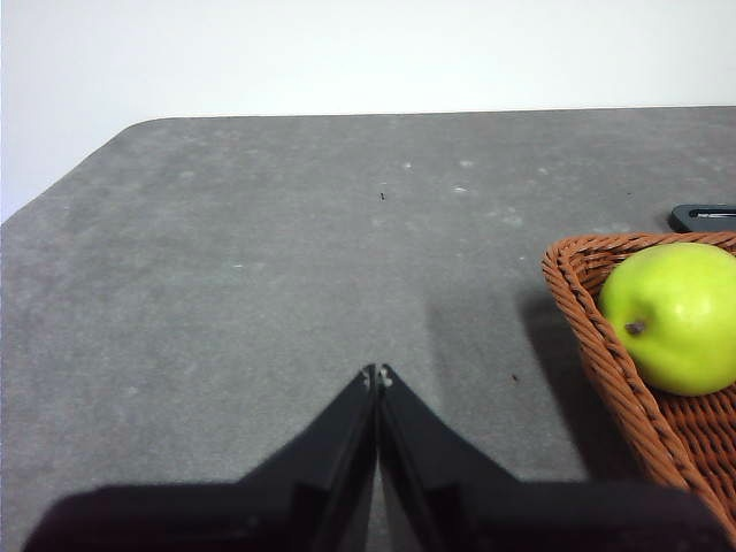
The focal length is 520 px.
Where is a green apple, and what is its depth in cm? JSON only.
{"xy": [668, 299], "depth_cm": 23.0}
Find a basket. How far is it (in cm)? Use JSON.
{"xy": [685, 453], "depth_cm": 18.2}
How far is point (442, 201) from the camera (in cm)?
48.9
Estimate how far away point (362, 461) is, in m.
0.105
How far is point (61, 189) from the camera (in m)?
0.525
